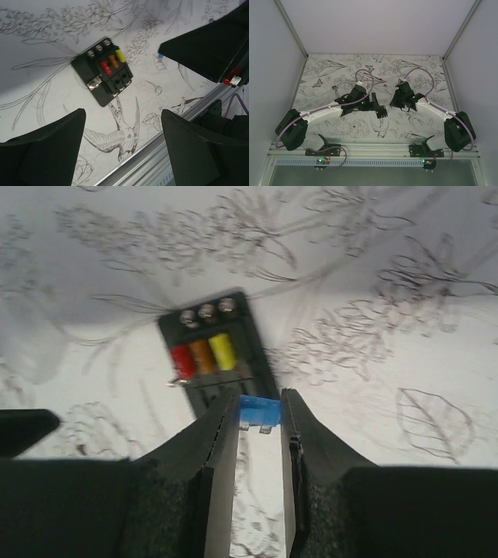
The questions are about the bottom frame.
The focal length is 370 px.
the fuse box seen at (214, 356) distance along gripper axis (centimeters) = 5.0
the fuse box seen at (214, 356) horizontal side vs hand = left
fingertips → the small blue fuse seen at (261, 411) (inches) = 0.3
